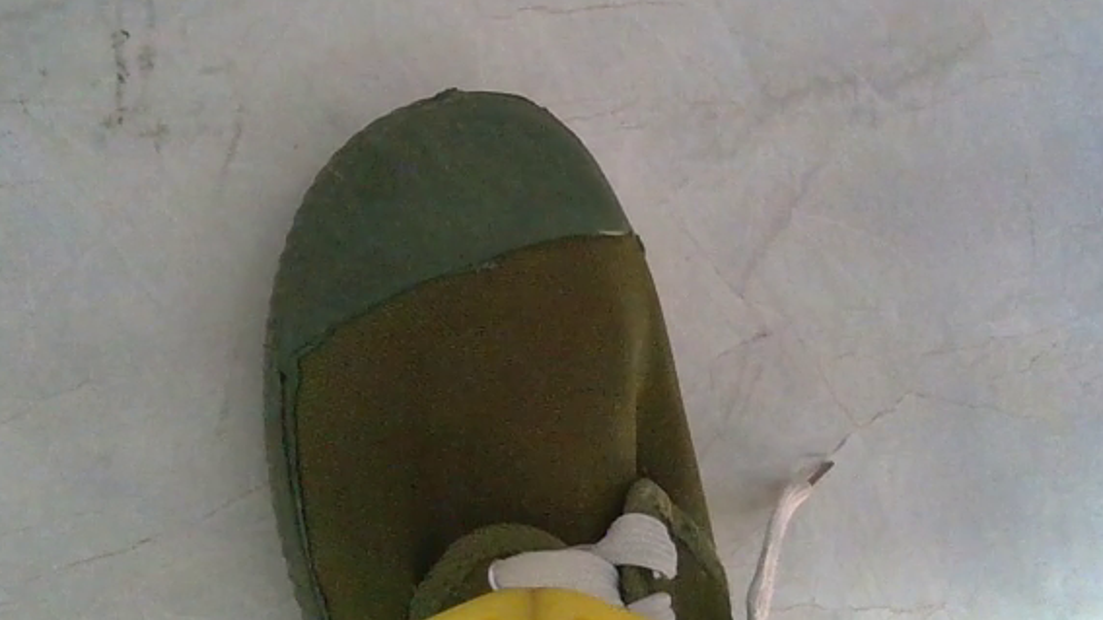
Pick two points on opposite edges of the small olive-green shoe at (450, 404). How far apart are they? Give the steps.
Physical size ≈ 9.2 cm
Edges: (270, 447), (669, 352)
Apparent size = √((669 − 270)² + (447 − 352)²) = 410 px
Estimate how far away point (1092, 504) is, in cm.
36.5
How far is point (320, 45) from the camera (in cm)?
18.2
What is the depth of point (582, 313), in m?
0.167
